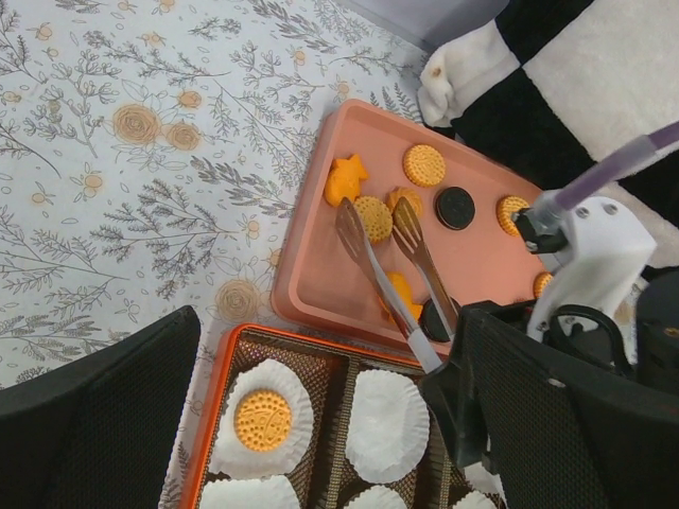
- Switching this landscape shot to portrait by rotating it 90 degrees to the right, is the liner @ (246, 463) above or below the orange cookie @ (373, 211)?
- Above.
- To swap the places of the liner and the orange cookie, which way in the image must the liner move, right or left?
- Right.
